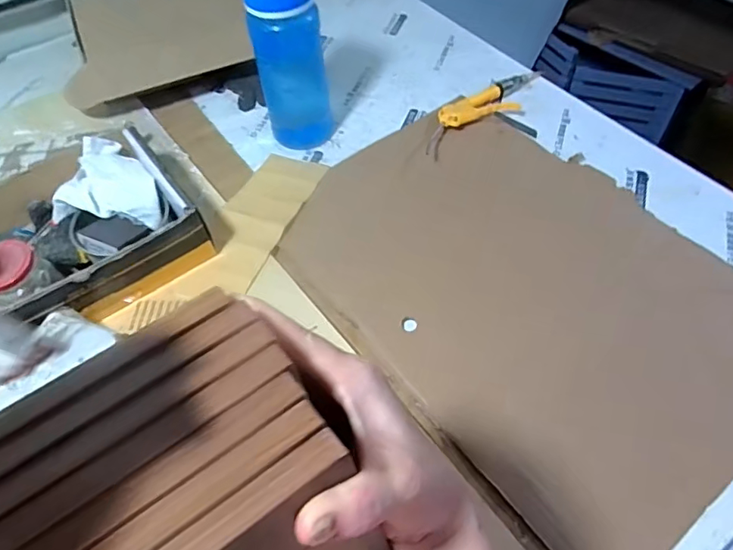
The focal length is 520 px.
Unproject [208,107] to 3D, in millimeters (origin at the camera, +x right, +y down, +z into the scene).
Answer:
(-287, -304, 952)

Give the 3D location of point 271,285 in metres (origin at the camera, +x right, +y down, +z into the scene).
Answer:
(-0.124, 0.013, 0.685)

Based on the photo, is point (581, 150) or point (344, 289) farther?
point (581, 150)

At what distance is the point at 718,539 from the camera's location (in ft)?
1.638

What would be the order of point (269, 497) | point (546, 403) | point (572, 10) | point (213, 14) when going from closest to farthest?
1. point (269, 497)
2. point (546, 403)
3. point (213, 14)
4. point (572, 10)

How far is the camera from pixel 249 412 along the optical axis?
0.218 metres

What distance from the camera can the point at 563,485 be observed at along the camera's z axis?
21.36 inches

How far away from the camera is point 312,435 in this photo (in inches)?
8.26

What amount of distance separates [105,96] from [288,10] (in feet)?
1.355

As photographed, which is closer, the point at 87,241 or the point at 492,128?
the point at 87,241

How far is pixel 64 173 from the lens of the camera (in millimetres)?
740

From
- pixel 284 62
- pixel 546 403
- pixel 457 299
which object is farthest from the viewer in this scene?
pixel 284 62

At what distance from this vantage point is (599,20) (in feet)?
5.368

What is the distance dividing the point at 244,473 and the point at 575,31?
1.726m

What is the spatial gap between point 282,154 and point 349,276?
10.93 inches

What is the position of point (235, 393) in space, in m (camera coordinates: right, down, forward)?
(-0.056, 0.050, 0.223)

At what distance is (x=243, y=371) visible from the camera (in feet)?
0.751

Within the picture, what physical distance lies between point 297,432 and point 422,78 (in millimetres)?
884

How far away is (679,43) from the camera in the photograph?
1.523m

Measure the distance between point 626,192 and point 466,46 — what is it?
47.1cm

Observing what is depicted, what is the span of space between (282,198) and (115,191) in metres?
0.228

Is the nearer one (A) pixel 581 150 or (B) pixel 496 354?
(B) pixel 496 354

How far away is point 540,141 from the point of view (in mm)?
860
